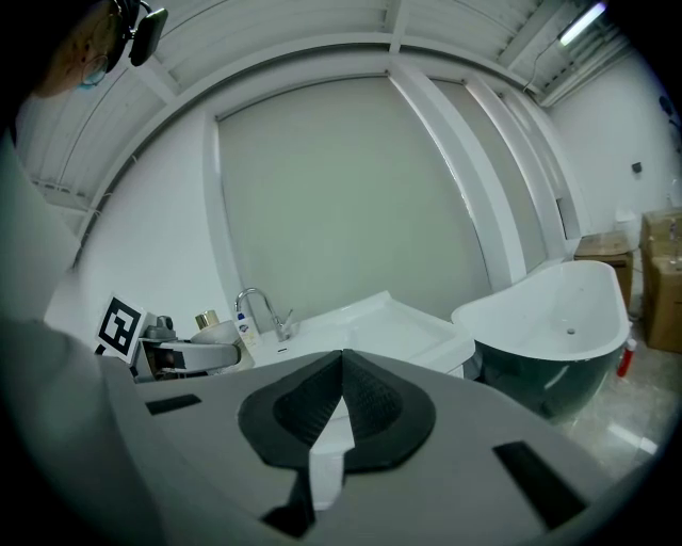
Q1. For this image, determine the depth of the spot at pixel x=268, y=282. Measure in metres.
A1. roughly 0.872 metres

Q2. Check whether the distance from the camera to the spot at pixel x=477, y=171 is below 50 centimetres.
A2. no

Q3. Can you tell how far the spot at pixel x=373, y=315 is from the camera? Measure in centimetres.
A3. roughly 67.1 centimetres

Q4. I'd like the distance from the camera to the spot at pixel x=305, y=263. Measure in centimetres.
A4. roughly 88.1 centimetres

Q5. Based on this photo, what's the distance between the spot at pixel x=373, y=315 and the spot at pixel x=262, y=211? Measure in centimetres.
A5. roughly 84.9 centimetres

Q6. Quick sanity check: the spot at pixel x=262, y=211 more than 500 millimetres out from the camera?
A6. yes

